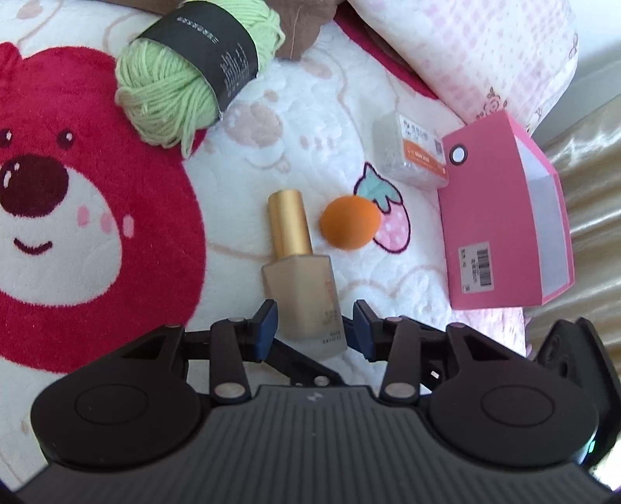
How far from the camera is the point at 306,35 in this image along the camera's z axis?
218 millimetres

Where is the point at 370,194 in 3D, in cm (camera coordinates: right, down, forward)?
(5.0, -3.9, 24.7)

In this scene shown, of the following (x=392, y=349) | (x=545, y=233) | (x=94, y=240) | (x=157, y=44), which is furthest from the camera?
(x=545, y=233)

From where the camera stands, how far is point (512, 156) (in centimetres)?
22.8

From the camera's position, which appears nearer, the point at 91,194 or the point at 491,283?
the point at 91,194

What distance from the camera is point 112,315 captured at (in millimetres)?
126

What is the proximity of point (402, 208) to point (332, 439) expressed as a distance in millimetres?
244

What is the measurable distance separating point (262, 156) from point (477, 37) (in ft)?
1.060

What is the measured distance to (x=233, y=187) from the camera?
0.184 meters

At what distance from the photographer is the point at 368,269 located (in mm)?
230

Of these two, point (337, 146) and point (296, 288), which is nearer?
point (296, 288)

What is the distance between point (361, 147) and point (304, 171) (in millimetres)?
68

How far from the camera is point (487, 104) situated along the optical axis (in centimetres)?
35.8

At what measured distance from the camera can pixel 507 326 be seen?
36.8 cm

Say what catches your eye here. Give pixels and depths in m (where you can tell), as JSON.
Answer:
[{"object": "bear blanket", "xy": [77, 232], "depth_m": 0.120}, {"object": "open pink box", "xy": [493, 217], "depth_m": 0.248}, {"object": "clear plastic box", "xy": [411, 154]}, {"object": "orange sponge", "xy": [349, 220], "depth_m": 0.196}, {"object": "pink check pillow", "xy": [466, 49], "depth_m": 0.270}, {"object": "beige foundation bottle", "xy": [300, 286], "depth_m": 0.152}]

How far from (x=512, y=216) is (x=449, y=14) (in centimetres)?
22.4

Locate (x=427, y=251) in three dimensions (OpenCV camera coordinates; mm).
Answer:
(115, 12, 278)

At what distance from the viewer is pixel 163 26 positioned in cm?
10.6
